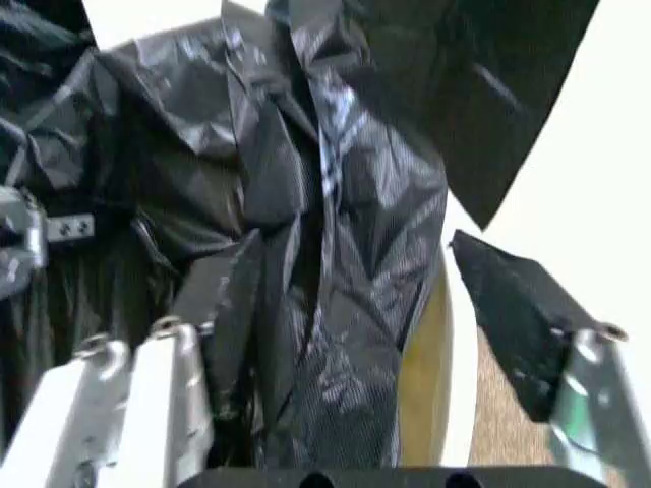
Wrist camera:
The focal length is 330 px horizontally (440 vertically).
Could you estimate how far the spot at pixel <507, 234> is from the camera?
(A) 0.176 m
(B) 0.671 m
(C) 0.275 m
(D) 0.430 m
D
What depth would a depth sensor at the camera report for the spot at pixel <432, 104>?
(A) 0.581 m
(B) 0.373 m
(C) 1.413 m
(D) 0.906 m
B
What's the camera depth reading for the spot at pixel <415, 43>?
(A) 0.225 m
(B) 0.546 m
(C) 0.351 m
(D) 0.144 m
C
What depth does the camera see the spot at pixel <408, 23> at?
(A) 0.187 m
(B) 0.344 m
B
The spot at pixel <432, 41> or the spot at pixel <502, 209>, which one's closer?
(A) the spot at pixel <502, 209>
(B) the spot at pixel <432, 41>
B
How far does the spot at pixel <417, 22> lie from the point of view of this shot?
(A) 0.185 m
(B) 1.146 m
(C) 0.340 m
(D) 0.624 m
C
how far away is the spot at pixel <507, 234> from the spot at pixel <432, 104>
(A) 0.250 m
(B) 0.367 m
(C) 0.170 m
C
